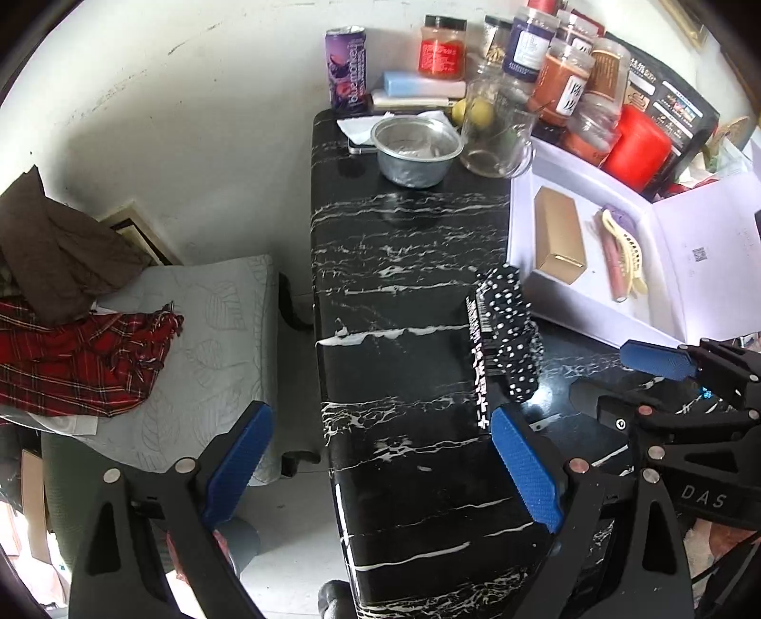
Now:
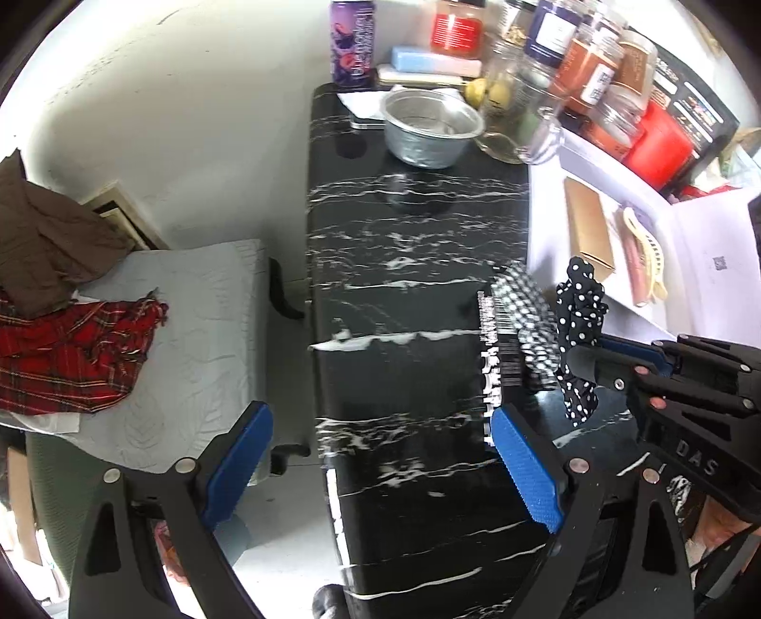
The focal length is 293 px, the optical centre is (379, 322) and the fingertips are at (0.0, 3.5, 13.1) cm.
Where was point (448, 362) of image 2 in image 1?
[432, 353]
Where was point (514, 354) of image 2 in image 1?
[496, 348]
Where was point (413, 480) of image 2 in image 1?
[403, 455]
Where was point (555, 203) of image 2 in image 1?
[526, 211]
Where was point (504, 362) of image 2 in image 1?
[488, 355]
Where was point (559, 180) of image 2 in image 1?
[534, 190]
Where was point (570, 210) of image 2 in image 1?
[542, 216]
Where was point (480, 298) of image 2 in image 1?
[468, 302]
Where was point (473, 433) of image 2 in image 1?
[456, 415]
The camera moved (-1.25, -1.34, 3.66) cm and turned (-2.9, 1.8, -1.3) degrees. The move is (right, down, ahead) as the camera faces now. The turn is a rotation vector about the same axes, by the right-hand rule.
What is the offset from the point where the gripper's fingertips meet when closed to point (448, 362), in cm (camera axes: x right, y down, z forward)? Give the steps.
Match in image 1: (432, 353)
Lens distortion: small
Corrected for the turn = (432, 353) rotated by (2.9, -1.8, 1.3) degrees = (422, 339)
Parallax in x = 422 − 448 = -26 px
Pixels from centre = 422 − 379 = 43 px
Depth = (focal length × move right − pixels from centre × move ahead) ÷ parallax = (293 × (-1.25) − 43 × 3.66) ÷ (-26) = (-366.25 − 157.38) ÷ (-26) = -523.63 ÷ (-26) = 20.1 cm
Right of the camera ≈ 4.8 cm
Down from the camera ≈ 2.9 cm
From the fingertips = (right, down, depth) − fingertips = (4.8, 2.9, 20.1) − (0.0, 3.5, 13.1) = (4.8, -0.6, 7.0) cm
Is that point where the fingertips would close? no
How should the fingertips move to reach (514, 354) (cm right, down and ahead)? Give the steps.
Match in image 1: (496, 348)
Lens distortion: too large to triangulate
Depth by eye ≈ 17.8 cm
Right of the camera ≈ 8.9 cm
Down from the camera ≈ 2.1 cm
From the fingertips = (right, down, depth) − fingertips = (8.9, 2.1, 17.8) − (0.0, 3.5, 13.1) = (8.9, -1.4, 4.7) cm
Is that point where the fingertips would close? no
